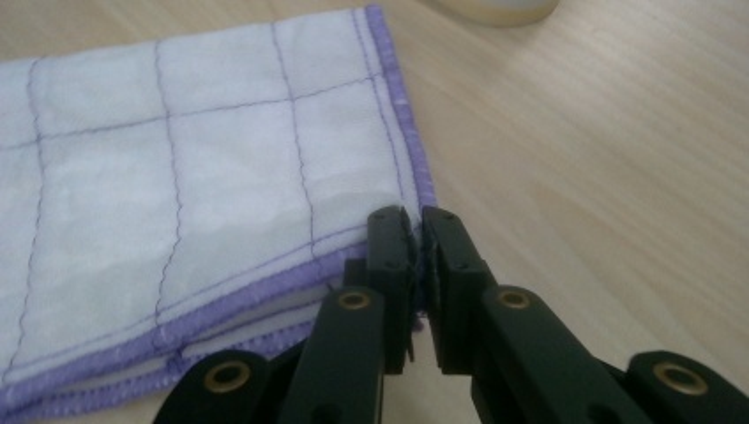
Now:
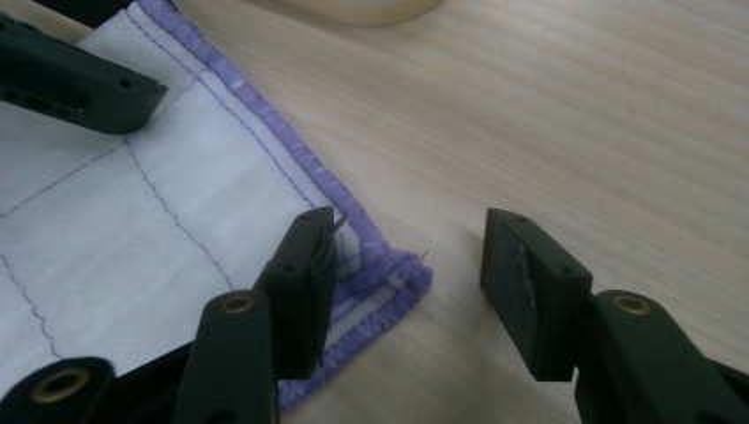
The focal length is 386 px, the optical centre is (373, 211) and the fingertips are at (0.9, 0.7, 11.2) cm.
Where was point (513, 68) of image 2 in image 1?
[591, 78]
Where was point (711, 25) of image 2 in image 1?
out of view
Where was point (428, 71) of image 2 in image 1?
[524, 66]
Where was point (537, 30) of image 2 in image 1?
[614, 56]
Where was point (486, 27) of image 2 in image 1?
[574, 44]
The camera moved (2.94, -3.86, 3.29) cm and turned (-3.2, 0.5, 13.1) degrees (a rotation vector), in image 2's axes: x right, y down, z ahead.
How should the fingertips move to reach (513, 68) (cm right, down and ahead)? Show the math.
Same point in image 1: (591, 78)
Lens distortion: small
Corrected for the turn = (591, 78) rotated by (3.2, -0.5, -13.1) degrees = (553, 7)
Parallax in y = 7 - 68 = -61 px
Pixels from centre = 7 - 211 = -204 px
Depth = (focal length * move down - pixels from centre * move ahead) / parallax = (386 * (-3.86) - (-204) * 3.29) / (-61) = (-1489.96 - (-671.16)) / (-61) = -818.8 / (-61) = 13.4 cm
Right of the camera = (x - centre x) * depth / focal length = (513 - 373) * 13.4 / 386 = 4.9 cm
Down from the camera = (y - centre y) * depth / focal length = (68 - 211) * 13.4 / 386 = -5.0 cm
Offset = (right, down, depth) - fingertips = (4.9, -5.0, 13.4) - (0.9, 0.7, 11.2) = (4.0, -5.7, 2.2) cm
Between the fingers? no
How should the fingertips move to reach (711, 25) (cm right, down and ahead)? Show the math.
Same point in image 1: out of view, so can't triangulate
Depth ~ 13.6 cm
Right of the camera = (x - centre x) * depth / focal length = (711 - 373) * 13.6 / 386 = 11.9 cm
Down from the camera = (y - centre y) * depth / focal length = (25 - 211) * 13.6 / 386 = -6.6 cm
Offset = (right, down, depth) - fingertips = (11.9, -6.6, 13.6) - (0.9, 0.7, 11.2) = (11.0, -7.3, 2.4) cm
Between the fingers? no
